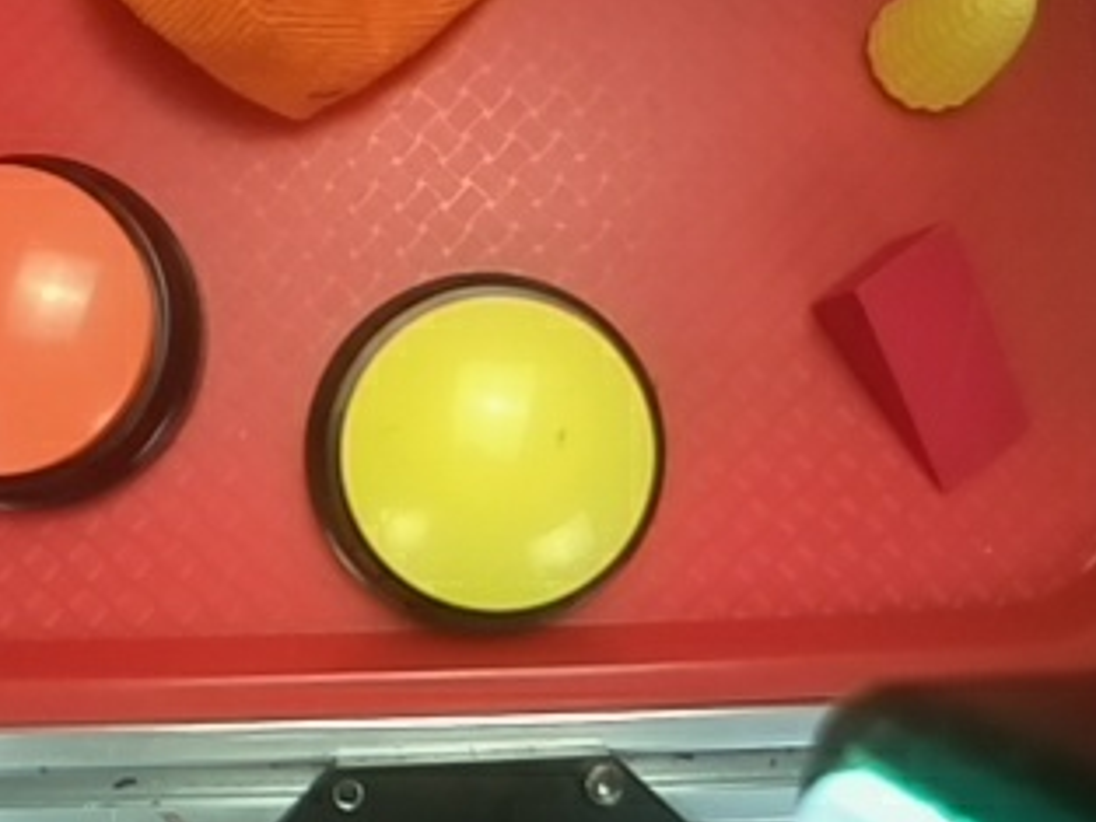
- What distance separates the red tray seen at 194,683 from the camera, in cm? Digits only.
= 27.0
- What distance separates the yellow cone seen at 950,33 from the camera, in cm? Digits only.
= 27.1
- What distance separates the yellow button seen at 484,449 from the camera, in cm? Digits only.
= 25.2
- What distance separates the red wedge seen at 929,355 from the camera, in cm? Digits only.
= 27.8
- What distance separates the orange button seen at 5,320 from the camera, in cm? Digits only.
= 24.9
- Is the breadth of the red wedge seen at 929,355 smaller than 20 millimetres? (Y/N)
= N.
